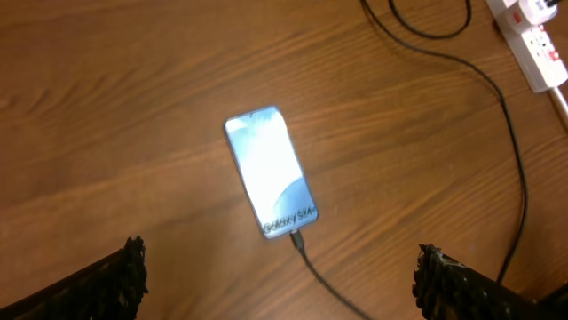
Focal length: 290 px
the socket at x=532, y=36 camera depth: 478 millimetres
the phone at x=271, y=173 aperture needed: 74 millimetres
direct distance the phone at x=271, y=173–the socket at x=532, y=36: 500 millimetres
